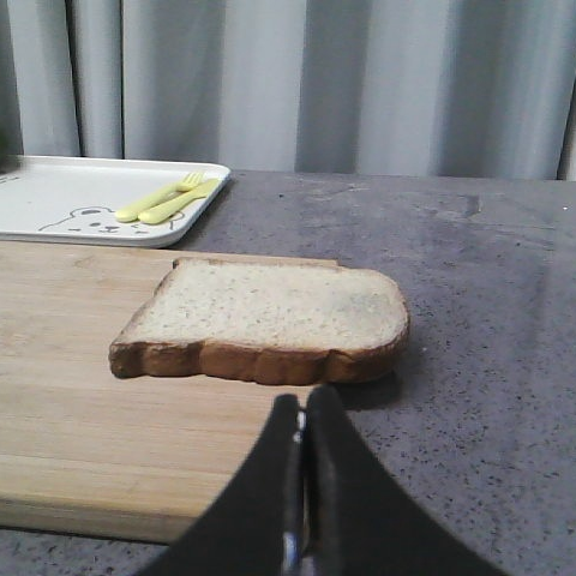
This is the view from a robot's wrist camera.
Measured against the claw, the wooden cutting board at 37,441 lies left.
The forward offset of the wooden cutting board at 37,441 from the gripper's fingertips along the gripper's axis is 9.6 cm.
